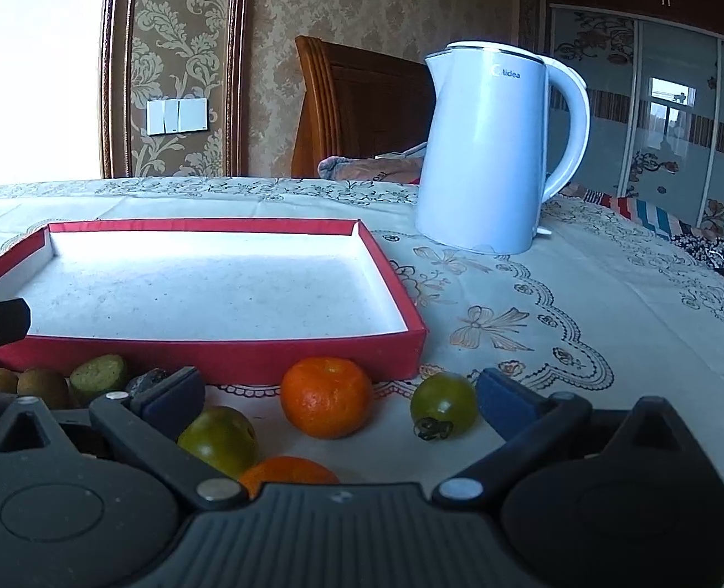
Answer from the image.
Who's farther from the camera here, the spot at pixel <270, 91> or the spot at pixel <104, 431>?
spot at pixel <270, 91>
What's the depth to the spot at pixel <324, 383>? Measure in cm. Number only.
18.5
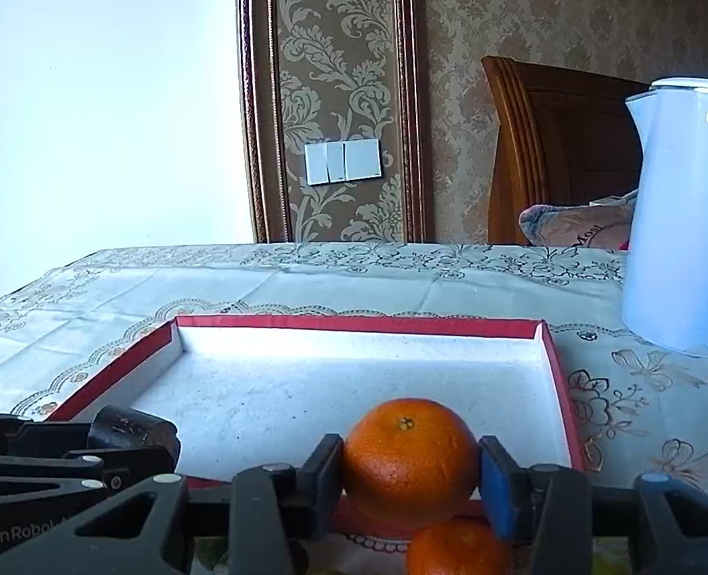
Who's farther from the camera here, the spot at pixel <91, 432> or the spot at pixel <659, 425>?
spot at pixel <659, 425>
What's the depth to the spot at pixel <427, 187>? Measure in cm. Number only.
123.6
